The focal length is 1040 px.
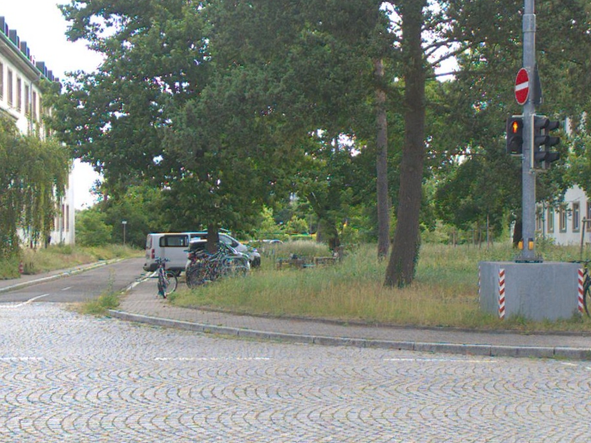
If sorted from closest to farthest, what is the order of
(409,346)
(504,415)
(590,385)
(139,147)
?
(504,415) → (590,385) → (409,346) → (139,147)

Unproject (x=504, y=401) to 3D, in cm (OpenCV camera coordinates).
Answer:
(197, 162, 980)

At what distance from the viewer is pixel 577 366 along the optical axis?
512 inches

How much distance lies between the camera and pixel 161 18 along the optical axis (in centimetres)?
3606

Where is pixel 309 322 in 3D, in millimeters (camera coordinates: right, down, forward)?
(263, 1762, 19026)

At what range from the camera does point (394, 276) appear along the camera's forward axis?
2556 cm

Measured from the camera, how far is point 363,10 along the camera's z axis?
23695 mm

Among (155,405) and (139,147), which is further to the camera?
(139,147)

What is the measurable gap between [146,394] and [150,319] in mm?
10389

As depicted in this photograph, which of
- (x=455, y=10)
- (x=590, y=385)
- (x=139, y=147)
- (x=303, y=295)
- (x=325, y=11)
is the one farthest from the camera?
(x=139, y=147)

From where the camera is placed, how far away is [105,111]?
37.9 metres

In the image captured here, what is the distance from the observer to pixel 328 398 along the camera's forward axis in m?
9.99

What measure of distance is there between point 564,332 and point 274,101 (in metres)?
7.22

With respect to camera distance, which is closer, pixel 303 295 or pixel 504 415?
pixel 504 415

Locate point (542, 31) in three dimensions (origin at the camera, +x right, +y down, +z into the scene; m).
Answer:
(4.79, -3.51, 20.33)

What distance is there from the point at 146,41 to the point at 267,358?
2298 centimetres

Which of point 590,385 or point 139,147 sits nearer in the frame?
point 590,385

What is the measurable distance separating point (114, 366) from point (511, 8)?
11.6 metres

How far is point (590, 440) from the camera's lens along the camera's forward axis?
26.3 ft

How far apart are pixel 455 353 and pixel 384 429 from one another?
6956mm

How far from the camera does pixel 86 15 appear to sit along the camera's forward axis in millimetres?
36356

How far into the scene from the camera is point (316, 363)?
41.9ft

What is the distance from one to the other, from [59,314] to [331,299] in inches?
230
